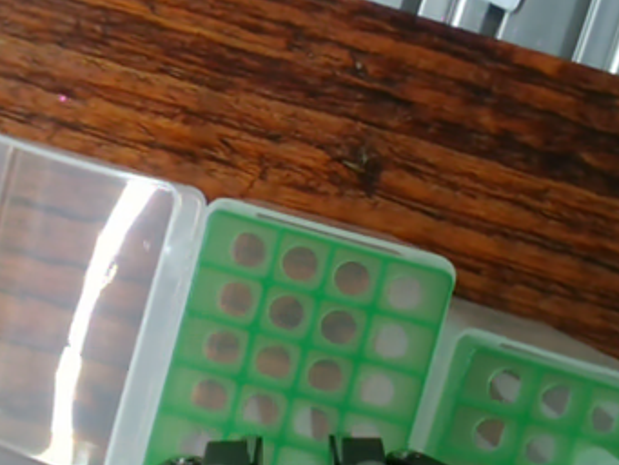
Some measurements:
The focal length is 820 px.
Operator: Compared with the point at (576, 431), is the point at (146, 257) farther from the camera? Answer in JSON.
Robot: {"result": true}
Operator: Could you estimate how far the point at (276, 198) is from the camera (millimetres)? Answer in JSON.
Robot: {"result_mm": 399}
Operator: what's the real distance the point at (550, 269) to the point at (576, 431)
Report lengths in millimetres. Answer in JSON.
Robot: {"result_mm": 147}
Operator: How far is it from the point at (276, 198) over to the point at (583, 371) (millimetres)? Answer in JSON.
Robot: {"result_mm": 179}
Operator: Say whether the point at (184, 420) is located less than 590mm from the camera that shot this. Answer in JSON.
Robot: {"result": true}
